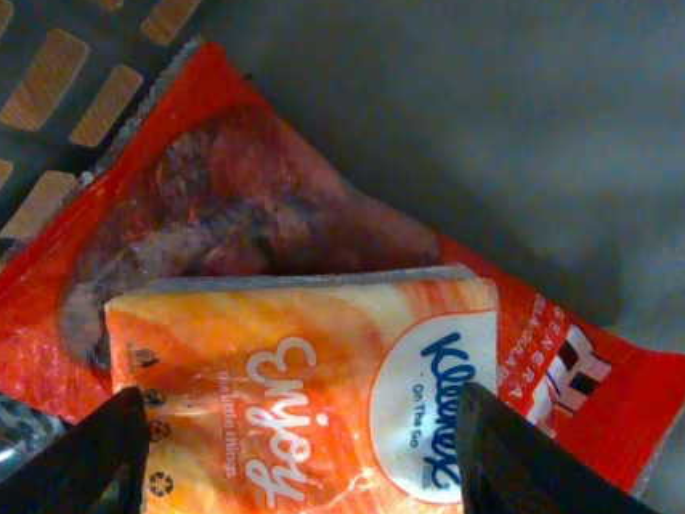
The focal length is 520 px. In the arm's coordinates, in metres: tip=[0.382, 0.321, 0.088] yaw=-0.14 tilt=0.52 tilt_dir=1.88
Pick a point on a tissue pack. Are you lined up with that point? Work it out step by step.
Tissue pack: at (303, 397)
Going straight down, the gripper lands at: (300, 413)
Offset right in the image ≈ 0.000 m
Offset up in the image ≈ 0.004 m
Image right, in the arm's axes = (cos(yaw), sin(yaw)) = (cos(-0.14), sin(-0.14)) = (0.990, -0.140)
Image up, in the arm's axes = (-sin(yaw), cos(yaw)) = (0.140, 0.990)
Move = offset right × image right + offset up × image up = 0.000 × (0.990, -0.140) + 0.004 × (0.140, 0.990) = (0.001, 0.004) m
Target = tip + move = (0.382, 0.321) + (0.001, 0.004) = (0.383, 0.325) m
Length of the move = √(0.001² + 0.004²) = 0.004 m
Lined up (within 0.02 m)? 0.004 < 0.02, so yes
